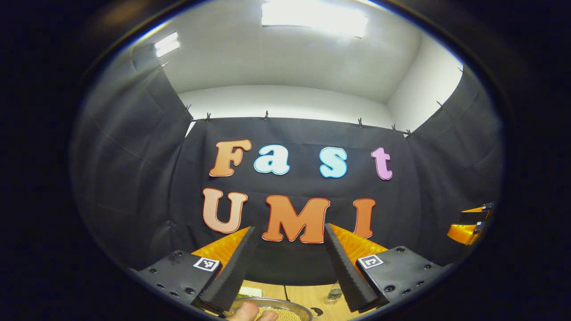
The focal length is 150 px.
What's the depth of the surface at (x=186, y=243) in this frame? about 24.8 inches
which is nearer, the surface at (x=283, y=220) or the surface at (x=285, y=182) the surface at (x=283, y=220)
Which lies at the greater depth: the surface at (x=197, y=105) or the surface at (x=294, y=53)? the surface at (x=197, y=105)
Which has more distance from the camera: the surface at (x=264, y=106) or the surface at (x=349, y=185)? the surface at (x=264, y=106)
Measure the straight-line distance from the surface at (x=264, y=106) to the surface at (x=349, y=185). about 75.5 inches
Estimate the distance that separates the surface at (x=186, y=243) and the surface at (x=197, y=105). about 100.3 inches
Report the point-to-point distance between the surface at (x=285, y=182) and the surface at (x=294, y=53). about 85.2 inches
